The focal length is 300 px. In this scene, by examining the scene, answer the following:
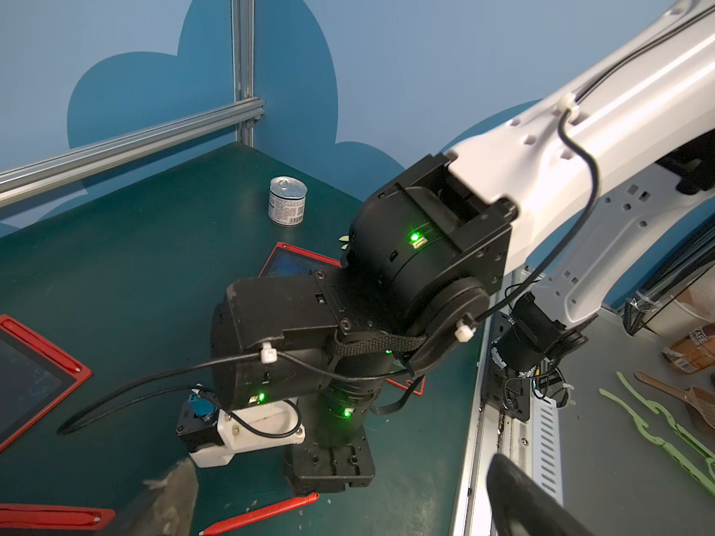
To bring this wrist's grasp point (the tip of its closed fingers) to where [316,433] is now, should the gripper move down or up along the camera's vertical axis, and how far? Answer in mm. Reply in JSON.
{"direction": "down", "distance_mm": 60}

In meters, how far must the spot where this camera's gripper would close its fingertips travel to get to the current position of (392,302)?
0.091

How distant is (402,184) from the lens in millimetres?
194

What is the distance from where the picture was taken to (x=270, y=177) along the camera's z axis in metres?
0.711

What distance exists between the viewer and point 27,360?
0.310 meters

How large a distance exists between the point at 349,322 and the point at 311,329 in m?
0.021

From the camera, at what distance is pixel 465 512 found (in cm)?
33.0

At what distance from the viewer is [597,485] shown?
0.395m

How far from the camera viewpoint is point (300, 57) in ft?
2.220

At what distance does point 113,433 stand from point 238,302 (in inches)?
10.87

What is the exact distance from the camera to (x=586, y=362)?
0.554 m

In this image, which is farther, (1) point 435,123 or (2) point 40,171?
(1) point 435,123

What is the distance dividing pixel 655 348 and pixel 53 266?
42.37 inches

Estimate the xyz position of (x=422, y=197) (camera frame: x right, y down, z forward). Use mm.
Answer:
(38, -39, 186)

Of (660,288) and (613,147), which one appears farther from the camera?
(660,288)

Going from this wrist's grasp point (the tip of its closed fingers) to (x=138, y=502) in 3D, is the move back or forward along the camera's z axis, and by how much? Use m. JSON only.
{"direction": "back", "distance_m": 0.024}

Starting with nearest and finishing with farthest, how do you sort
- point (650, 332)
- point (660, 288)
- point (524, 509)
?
1. point (524, 509)
2. point (660, 288)
3. point (650, 332)

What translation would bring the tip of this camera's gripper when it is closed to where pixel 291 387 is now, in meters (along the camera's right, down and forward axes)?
(-0.032, 0.005, 0.071)

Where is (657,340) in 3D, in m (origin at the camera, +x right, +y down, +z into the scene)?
(0.633, 0.144, 0.661)

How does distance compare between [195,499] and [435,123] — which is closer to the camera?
[195,499]

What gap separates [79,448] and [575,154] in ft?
1.523

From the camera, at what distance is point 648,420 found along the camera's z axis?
496 millimetres

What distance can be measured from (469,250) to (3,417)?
1.476 feet

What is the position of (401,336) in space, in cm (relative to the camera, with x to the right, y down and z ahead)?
(2.4, 3.6, 16.5)

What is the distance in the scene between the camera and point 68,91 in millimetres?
454

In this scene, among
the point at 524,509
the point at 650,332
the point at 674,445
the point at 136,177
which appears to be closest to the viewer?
the point at 524,509

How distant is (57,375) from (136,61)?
0.497m
